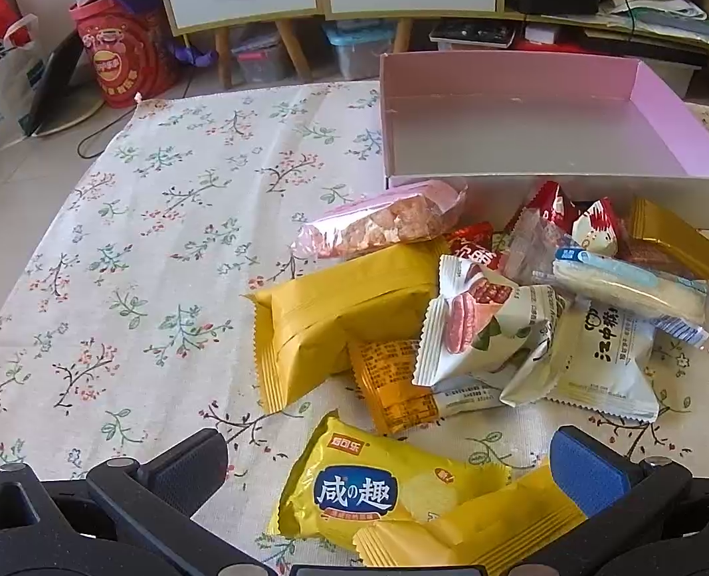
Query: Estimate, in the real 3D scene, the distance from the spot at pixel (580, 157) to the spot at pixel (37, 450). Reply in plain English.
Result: A string stretched from the spot at pixel (580, 157) to the spot at pixel (37, 450) would measure 428 mm.
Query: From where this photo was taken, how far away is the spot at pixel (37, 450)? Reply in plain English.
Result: The image puts the spot at pixel (37, 450) at a depth of 240 mm.
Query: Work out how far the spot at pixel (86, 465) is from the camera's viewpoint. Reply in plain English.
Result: The spot at pixel (86, 465) has a depth from the camera of 232 mm.
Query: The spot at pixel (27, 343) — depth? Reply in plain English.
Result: The distance between the camera and the spot at pixel (27, 343) comes out to 297 mm.
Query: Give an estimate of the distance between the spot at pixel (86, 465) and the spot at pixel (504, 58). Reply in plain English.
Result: The straight-line distance between the spot at pixel (86, 465) and the spot at pixel (504, 58) is 442 mm.
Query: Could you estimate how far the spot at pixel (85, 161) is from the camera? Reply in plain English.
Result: Seen from the camera, the spot at pixel (85, 161) lies at a depth of 1113 mm.
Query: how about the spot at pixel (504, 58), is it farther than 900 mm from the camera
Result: no
